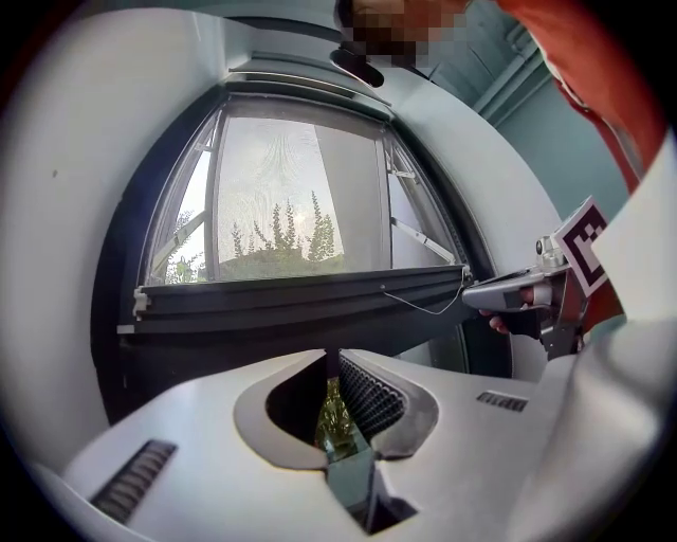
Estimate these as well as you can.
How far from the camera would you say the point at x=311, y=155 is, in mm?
Somewhere near 537 mm.
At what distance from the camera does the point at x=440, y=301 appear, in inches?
I'd estimate 11.0 in.
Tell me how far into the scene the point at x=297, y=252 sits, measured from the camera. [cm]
The camera is 55.3 cm from the point at x=297, y=252.
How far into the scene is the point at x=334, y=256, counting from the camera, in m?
That's 0.611 m.
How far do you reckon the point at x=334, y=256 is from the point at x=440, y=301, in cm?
roughly 40.9 cm
